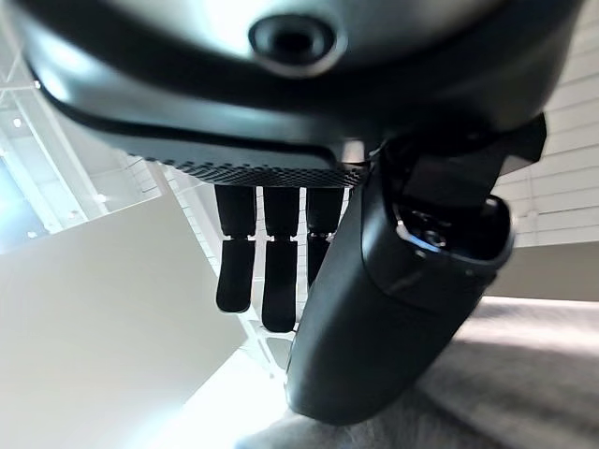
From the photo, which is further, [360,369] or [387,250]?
[360,369]

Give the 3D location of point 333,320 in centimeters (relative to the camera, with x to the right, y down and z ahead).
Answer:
(0.6, 2.3, 7.6)

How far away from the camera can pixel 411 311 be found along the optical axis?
0.229ft

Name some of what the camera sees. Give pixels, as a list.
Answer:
- cloth [450,412]

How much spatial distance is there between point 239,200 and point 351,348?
0.083 m

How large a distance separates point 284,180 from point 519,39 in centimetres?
6.6

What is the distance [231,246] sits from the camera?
145mm

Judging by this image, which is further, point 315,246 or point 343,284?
point 315,246

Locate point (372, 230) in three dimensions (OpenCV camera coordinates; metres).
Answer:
(0.013, -0.001, 0.061)

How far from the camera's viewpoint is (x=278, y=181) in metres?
0.094

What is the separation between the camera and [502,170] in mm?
65

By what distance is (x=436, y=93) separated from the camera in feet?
0.165

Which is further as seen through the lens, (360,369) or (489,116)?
(360,369)

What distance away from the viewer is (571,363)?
117mm

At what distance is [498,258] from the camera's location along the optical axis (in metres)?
0.058

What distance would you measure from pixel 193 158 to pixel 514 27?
0.069 m

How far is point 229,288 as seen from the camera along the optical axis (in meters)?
0.140

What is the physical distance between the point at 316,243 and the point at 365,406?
0.247 feet
